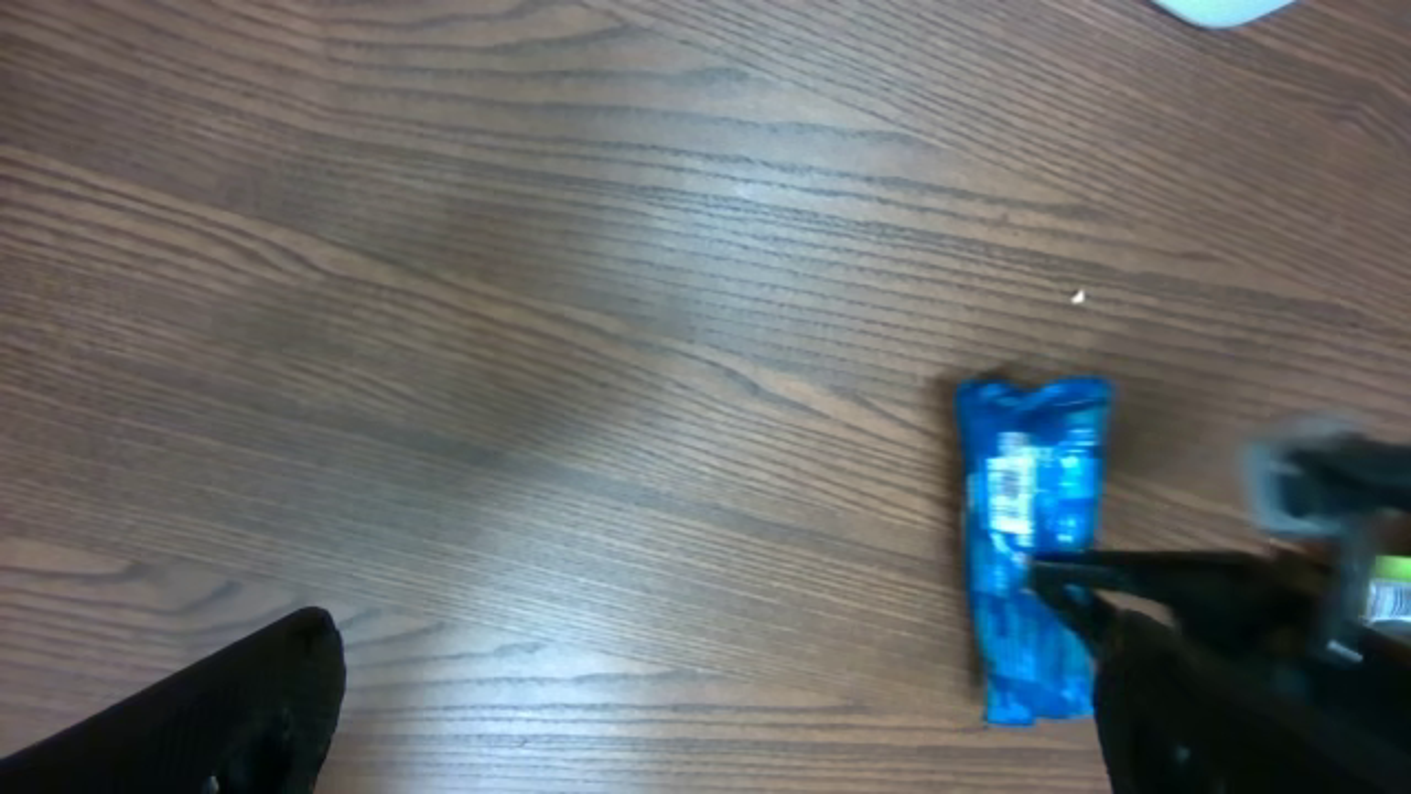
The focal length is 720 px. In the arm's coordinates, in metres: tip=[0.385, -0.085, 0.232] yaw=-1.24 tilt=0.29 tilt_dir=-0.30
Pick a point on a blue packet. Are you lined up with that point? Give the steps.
Blue packet: at (1030, 428)
Where the gripper would land: (617, 356)
Gap right in the picture: about 0.190 m
Gap up in the picture: about -0.032 m
Picture right, in the arm's axes = (cos(yaw), sin(yaw)) = (cos(-1.24), sin(-1.24)) = (0.325, -0.946)
Picture up, in the arm's axes = (-sin(yaw), cos(yaw)) = (0.946, 0.325)
Move = gap right * picture right + gap up * picture up = 0.190 * (0.325, -0.946) + (-0.032) * (0.946, 0.325) = (0.031, -0.190) m
Target = tip + move = (0.385, -0.085) + (0.031, -0.190) = (0.416, -0.275) m
Distance to move = sqrt(0.031^2 + (-0.190)^2) = 0.193 m
Lined up (within 0.02 m)? 0.193 >= 0.02, so no
